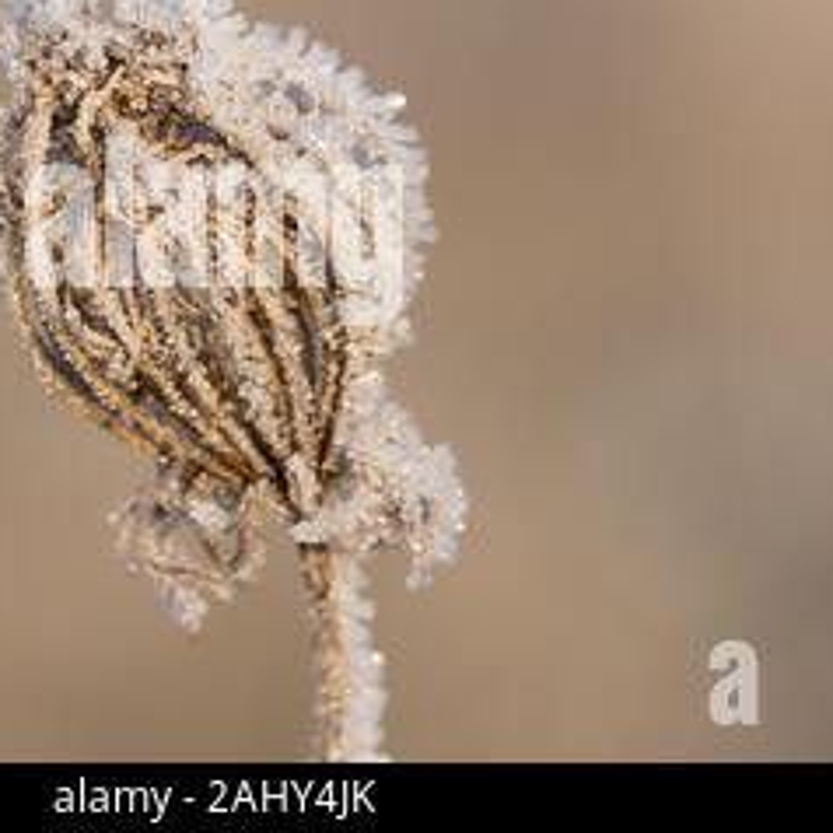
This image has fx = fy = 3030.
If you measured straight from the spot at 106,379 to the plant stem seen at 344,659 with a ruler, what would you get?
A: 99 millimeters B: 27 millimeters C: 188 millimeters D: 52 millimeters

B

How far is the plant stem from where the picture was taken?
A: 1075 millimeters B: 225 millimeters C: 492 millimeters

B

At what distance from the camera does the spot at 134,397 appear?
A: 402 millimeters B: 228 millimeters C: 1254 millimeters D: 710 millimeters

B

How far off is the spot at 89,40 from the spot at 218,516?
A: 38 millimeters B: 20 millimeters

A

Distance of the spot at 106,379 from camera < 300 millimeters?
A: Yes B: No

A

